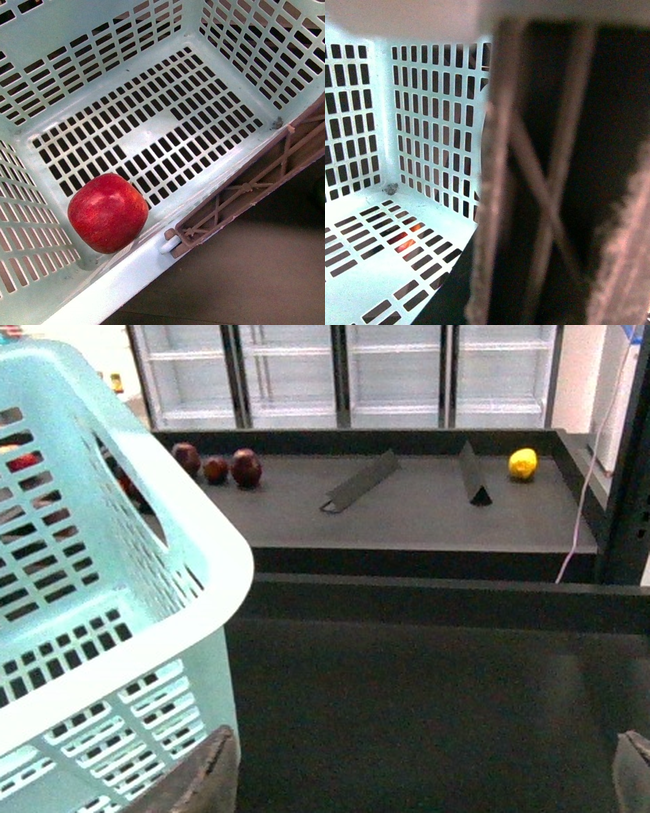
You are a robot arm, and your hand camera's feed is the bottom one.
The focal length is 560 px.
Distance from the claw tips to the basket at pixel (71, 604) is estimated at 414 millimetres.
